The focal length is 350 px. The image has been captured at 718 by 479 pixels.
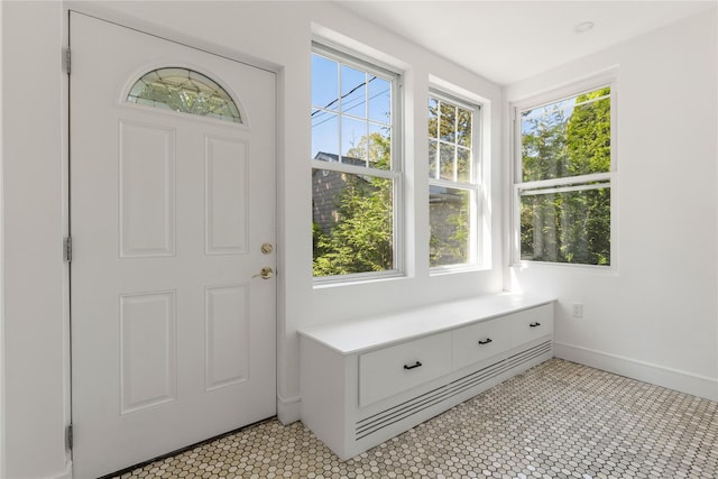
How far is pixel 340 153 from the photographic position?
2.45m

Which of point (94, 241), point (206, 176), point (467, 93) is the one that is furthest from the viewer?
point (467, 93)

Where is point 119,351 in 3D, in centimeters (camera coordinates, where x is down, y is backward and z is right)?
(51, -161, -110)

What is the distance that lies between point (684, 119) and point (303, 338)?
291cm

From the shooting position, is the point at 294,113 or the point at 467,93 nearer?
the point at 294,113

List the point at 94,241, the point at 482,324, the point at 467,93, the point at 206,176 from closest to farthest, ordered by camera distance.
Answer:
the point at 94,241 < the point at 206,176 < the point at 482,324 < the point at 467,93

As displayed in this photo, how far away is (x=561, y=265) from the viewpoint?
3.11m

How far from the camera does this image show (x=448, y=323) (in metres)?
2.23

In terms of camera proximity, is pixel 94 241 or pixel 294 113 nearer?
pixel 94 241

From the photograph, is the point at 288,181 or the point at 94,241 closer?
the point at 94,241

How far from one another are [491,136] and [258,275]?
2592mm

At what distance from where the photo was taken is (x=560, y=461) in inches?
66.6

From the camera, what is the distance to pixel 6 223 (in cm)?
132

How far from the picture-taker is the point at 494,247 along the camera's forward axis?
3.40 meters

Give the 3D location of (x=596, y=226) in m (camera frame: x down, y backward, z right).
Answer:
(-0.11, -2.88, 1.94)

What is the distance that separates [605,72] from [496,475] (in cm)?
300

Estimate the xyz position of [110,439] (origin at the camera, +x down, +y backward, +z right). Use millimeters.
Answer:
(903, -1596, -1124)

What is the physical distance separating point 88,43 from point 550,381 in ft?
11.0

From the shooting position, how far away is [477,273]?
3246mm

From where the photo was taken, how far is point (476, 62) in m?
2.99

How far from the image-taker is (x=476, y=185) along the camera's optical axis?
339 cm

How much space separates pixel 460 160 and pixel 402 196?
0.88m

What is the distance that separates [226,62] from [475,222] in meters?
2.51
